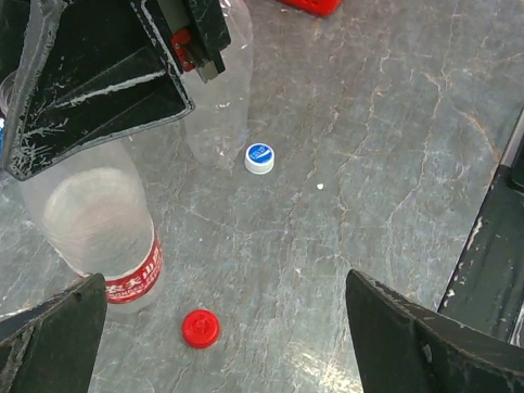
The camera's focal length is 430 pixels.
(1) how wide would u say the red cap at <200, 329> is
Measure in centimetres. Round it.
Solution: 3 cm
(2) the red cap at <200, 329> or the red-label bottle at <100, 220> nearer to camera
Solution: the red-label bottle
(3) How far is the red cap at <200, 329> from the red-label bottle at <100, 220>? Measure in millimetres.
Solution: 160 mm
